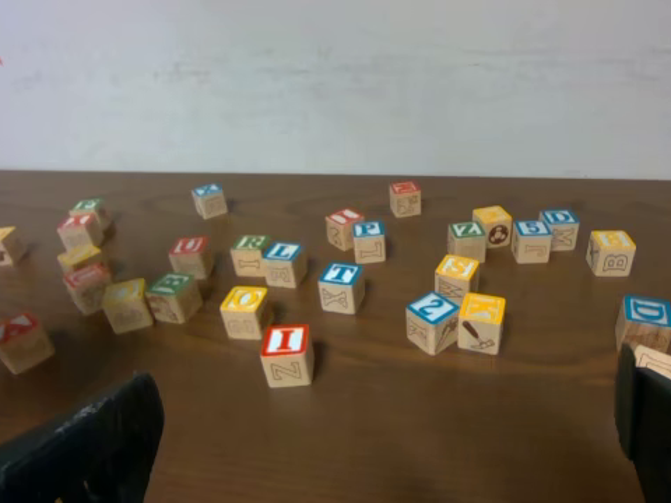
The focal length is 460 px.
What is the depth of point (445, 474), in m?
0.25
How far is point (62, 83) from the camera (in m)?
0.65
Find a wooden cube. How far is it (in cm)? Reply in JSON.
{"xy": [288, 358], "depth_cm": 29.7}
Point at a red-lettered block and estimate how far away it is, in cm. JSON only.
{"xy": [189, 252], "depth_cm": 41.6}
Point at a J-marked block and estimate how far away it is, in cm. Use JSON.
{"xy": [432, 313], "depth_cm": 32.3}
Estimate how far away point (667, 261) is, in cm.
41.5
